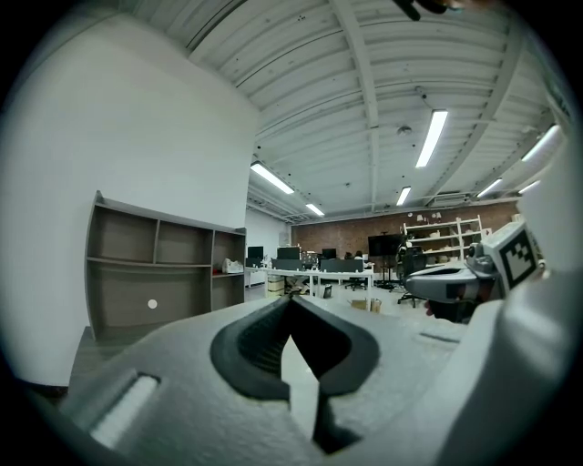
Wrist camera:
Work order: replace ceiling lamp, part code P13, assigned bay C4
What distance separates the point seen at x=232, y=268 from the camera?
33.5 inches

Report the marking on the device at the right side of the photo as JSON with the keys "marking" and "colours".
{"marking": "square fiducial-style tag", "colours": ["black", "white"]}

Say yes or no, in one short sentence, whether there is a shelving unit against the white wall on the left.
Yes, a grey-brown shelving unit stands against the white wall on the left.

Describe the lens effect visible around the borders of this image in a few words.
Fisheye distortion with dark, rounded corners

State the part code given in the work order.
P13

